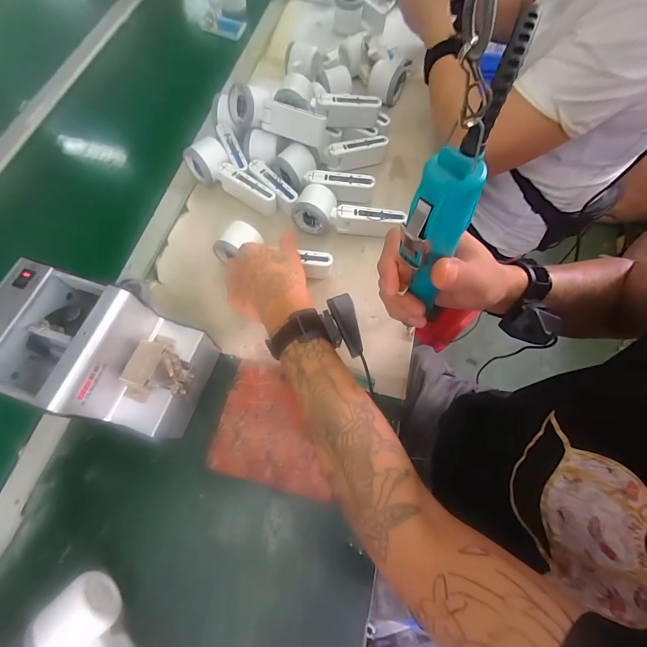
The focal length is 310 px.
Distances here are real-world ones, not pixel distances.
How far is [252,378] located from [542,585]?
11.85 inches

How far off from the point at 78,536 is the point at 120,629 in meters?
0.109

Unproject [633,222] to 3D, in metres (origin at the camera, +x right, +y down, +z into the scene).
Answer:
(1.244, -0.403, 1.285)

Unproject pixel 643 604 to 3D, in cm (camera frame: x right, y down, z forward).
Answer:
(18.6, 16.4, 17.8)

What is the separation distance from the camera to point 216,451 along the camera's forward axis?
341 millimetres

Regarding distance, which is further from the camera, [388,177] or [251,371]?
[388,177]

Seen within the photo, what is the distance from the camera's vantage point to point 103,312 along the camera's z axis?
0.289 meters

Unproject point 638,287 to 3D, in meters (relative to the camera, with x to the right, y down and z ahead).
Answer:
(0.327, -0.037, 0.330)

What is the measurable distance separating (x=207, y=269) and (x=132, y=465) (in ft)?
0.908

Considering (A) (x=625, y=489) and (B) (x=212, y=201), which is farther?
(B) (x=212, y=201)

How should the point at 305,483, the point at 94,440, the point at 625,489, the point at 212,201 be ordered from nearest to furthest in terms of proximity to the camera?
the point at 625,489 → the point at 305,483 → the point at 94,440 → the point at 212,201

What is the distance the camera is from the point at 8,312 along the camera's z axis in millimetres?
286

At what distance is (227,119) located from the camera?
1.709 feet

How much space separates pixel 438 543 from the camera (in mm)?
212

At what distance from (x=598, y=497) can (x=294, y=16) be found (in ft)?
3.244

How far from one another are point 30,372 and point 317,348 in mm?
291

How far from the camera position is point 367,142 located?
519mm

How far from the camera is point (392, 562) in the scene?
218 millimetres

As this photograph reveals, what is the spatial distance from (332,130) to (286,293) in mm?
344

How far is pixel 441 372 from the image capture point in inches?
22.76

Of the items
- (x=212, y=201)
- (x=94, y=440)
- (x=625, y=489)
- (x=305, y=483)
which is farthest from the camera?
(x=212, y=201)

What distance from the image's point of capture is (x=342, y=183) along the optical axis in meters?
0.486

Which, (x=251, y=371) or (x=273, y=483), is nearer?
(x=273, y=483)
